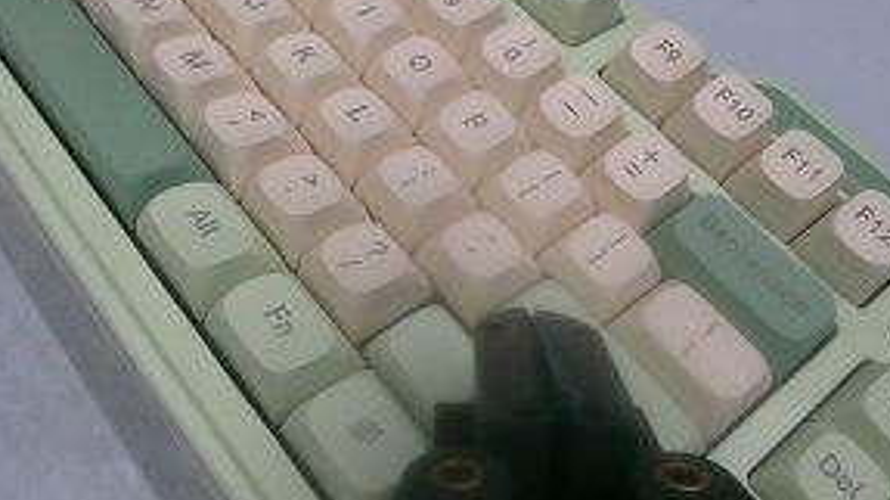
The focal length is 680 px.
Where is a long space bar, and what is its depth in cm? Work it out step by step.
Location: (125, 141)
Edges: (42, 107), (115, 54)
Apparent size = sqrt((115 - 42)^2 + (107 - 54)^2) = 90 px
True size: about 1.7 cm
Depth = focal length * true size / apparent size = 680 * 1.7 / 90 = 12.8 cm
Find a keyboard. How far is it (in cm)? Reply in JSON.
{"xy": [327, 163], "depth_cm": 13.1}
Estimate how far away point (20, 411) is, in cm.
12.2
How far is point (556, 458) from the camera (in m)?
0.077
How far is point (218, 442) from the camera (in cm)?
10.6
